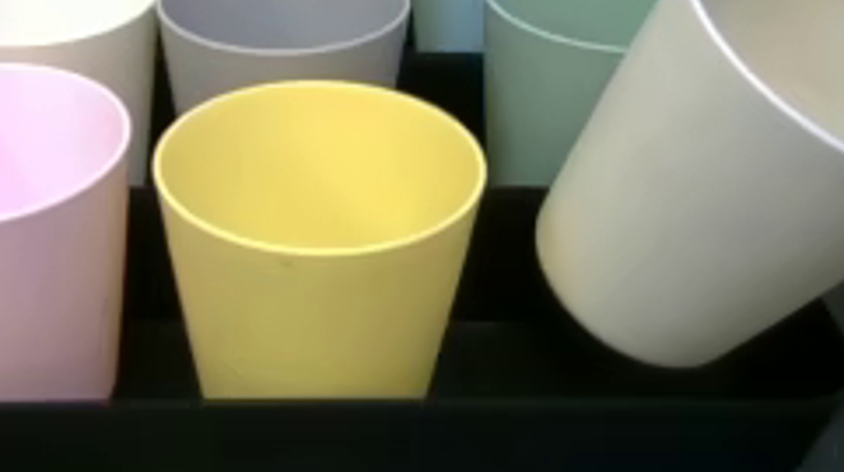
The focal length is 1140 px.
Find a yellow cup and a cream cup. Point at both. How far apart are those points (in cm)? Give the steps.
Yellow cup: pixel (320, 253), depth ~ 23.5 cm
Cream cup: pixel (747, 148), depth ~ 21.7 cm
Gap in the image plane ~ 8.4 cm
Depth gap = 23.5 - 21.7 = 1.8 cm
Straight-line distance = sqrt(gap in the image plane**2 + depth gap**2) = sqrt(8.4**2 + 1.8**2) = 8.6 cm
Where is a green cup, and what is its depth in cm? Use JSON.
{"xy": [555, 43], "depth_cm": 31.7}
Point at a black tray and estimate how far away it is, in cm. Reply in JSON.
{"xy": [327, 438], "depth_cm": 26.7}
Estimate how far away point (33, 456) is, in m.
0.268
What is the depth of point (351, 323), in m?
0.250
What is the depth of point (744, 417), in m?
0.265
